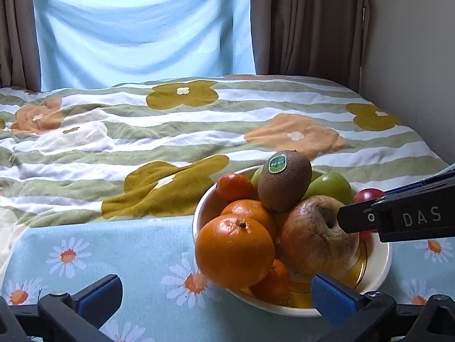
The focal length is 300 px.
Versus the white bowl seen at 374,263, is the kiwi seen at 286,174 further right or further left in the image?
Answer:
left
I need to know whether the orange seen at 233,248 is too wide for fingers that open to 4 cm. Is it? Answer yes or no.
Answer:
yes
Using the white bowl seen at 374,263 as the anchor, say whether the orange seen at 233,248 is right or left of it in the image.
Answer:
left
The kiwi seen at 286,174 doesn't move. Which way, right or left, does the blue daisy cloth seen at 175,316 need to travel in the image to reach it?
Answer:
right
To get the green apple seen at 331,185 over to the orange seen at 233,248, would it have to go right or left in the image?
Answer:
left
